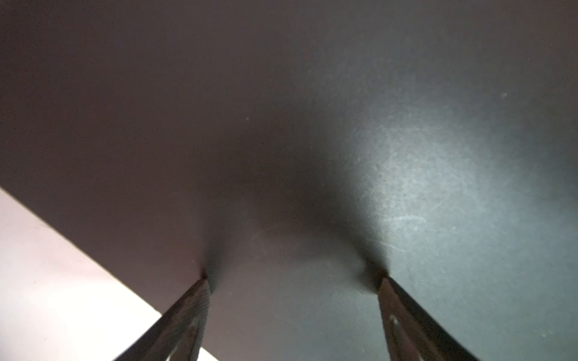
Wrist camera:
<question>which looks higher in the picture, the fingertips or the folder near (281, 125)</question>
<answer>the folder near (281, 125)</answer>
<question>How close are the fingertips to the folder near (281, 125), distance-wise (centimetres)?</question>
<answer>about 7.3 cm</answer>
